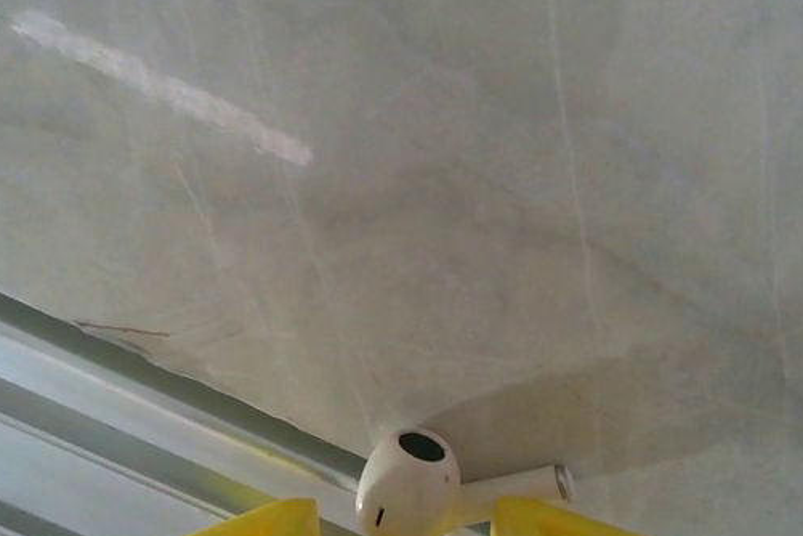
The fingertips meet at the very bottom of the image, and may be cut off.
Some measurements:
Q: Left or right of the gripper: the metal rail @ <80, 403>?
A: left
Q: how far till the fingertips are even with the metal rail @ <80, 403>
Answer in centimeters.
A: about 1.5 centimeters
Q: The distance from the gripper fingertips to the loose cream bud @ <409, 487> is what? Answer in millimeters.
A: about 7 millimeters
